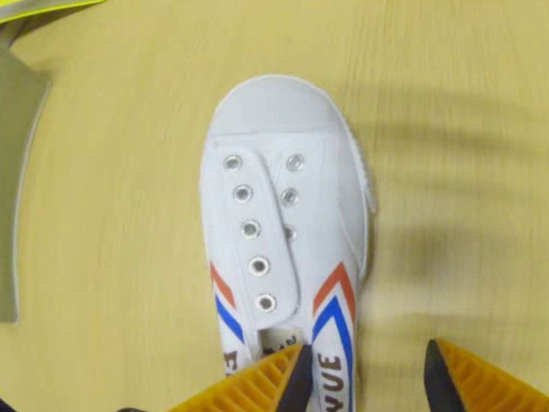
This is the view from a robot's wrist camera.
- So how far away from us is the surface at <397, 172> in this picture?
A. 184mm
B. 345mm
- A
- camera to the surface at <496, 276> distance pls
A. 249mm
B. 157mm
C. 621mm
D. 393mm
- B
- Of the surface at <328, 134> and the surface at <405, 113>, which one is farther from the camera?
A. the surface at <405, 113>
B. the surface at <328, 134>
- A
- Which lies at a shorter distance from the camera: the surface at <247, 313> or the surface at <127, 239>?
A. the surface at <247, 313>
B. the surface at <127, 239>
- A
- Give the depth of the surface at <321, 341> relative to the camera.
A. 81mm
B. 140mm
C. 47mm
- B
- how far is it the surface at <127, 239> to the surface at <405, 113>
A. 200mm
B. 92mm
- A
